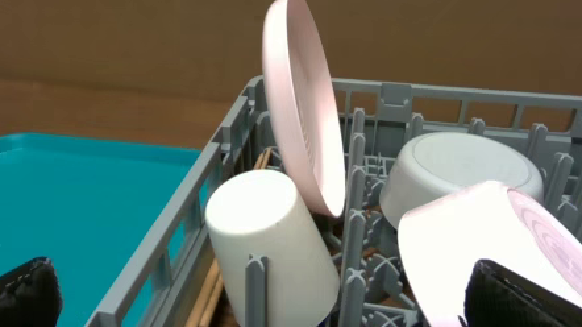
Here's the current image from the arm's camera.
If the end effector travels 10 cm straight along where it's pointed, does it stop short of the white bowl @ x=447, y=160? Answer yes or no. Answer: yes
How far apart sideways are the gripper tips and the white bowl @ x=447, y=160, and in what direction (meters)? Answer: 0.134 m to the right
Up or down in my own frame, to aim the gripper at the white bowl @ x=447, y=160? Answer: down
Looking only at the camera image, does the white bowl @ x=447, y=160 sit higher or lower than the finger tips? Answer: higher
